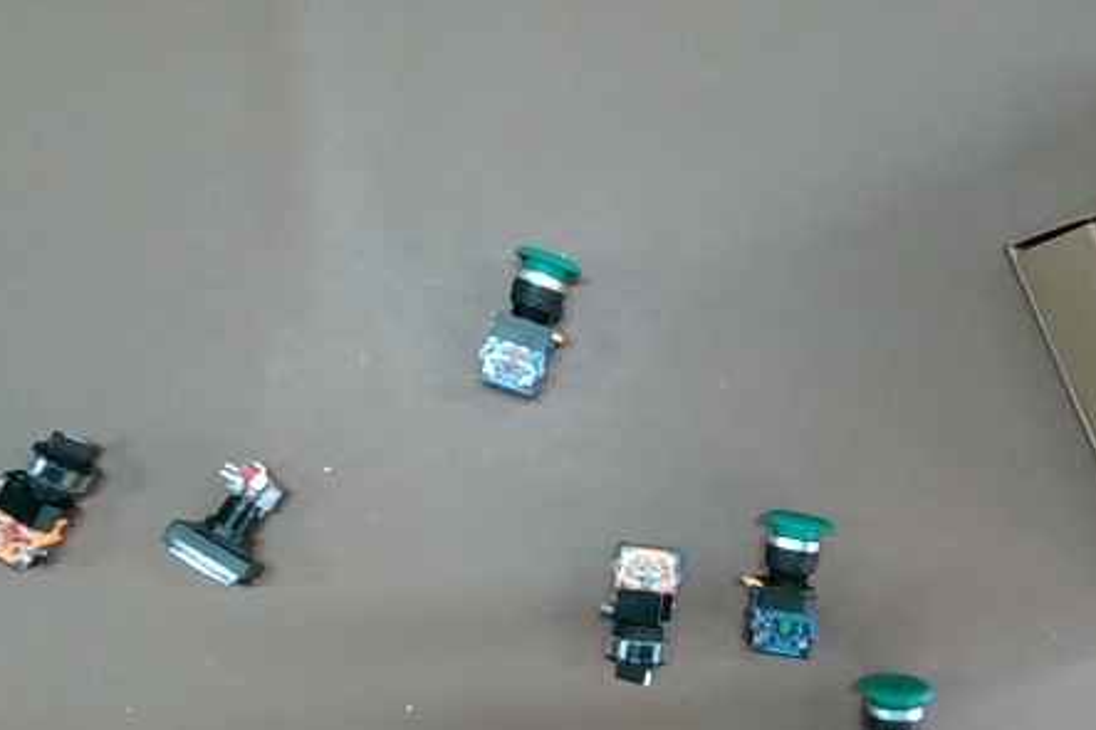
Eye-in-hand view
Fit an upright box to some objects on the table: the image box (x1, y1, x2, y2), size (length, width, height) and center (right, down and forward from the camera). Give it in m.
1. small robot figure: [163, 460, 285, 586]; [0.065, 0.051, 0.031]; [-0.170, 0.087, 0.526] m
2. small robot figure: [477, 247, 581, 396]; [0.078, 0.038, 0.025]; [-0.009, -0.022, 0.536] m
3. small robot figure: [740, 510, 831, 658]; [0.077, 0.039, 0.026]; [0.129, 0.119, 0.522] m
4. small robot figure: [599, 542, 683, 688]; [0.077, 0.037, 0.024]; [0.050, 0.137, 0.522] m

